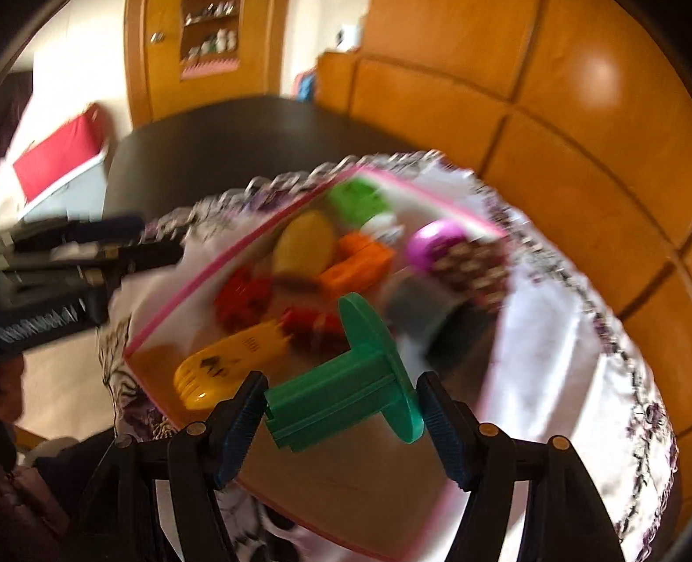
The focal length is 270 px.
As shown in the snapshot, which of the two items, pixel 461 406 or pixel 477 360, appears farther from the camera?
pixel 477 360

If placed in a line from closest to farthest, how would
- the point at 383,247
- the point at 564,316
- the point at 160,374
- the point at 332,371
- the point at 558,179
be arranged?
the point at 332,371, the point at 160,374, the point at 383,247, the point at 564,316, the point at 558,179

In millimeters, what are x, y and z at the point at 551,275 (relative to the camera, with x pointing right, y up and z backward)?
(258, 13, -268)

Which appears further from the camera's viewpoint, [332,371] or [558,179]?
[558,179]

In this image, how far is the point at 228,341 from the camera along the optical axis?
12.9cm

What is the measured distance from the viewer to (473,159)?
0.426m

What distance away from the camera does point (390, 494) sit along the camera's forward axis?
11.1 cm

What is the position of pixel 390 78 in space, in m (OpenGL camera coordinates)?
(0.096, 0.444, -0.460)

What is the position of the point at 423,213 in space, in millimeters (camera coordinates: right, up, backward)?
(83, 74, -279)

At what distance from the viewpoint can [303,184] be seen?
0.989 ft

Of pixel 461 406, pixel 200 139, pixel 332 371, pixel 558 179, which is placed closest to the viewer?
pixel 461 406

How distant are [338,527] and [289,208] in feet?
0.746

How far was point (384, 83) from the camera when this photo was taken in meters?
0.477

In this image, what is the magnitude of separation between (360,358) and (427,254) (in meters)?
0.124

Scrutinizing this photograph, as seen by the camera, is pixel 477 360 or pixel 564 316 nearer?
pixel 477 360

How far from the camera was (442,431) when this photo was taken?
0.254 feet

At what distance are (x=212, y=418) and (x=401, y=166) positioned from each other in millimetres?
386

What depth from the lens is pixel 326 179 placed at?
31.5 centimetres

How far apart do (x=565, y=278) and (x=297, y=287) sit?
33.9 centimetres

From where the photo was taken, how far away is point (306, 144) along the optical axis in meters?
0.395

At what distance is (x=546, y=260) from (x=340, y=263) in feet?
0.937

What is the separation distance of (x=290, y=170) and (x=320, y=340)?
0.841 ft

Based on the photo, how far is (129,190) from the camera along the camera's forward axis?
282mm
